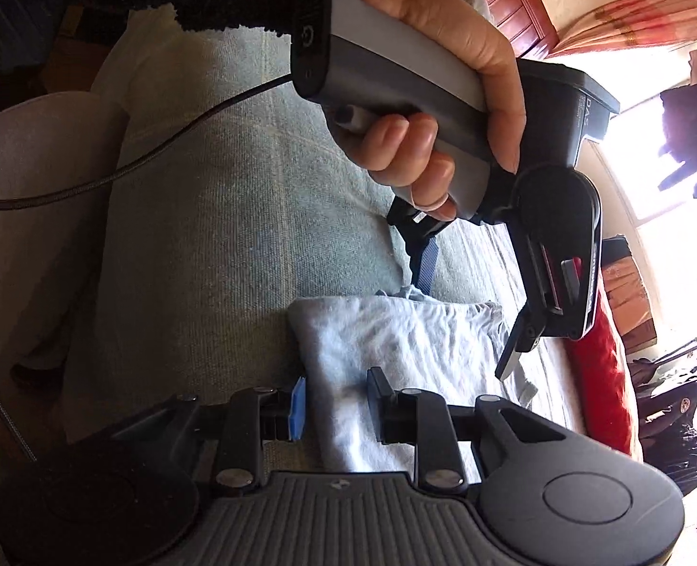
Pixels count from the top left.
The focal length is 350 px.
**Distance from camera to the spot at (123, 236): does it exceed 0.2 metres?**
no

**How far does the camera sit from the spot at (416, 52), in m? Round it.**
~0.11 metres

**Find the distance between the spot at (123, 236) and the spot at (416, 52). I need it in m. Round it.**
~0.14 metres

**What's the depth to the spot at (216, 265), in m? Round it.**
~0.14 metres

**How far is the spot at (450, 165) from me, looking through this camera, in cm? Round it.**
~15 centimetres

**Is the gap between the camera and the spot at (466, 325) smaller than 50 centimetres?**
yes

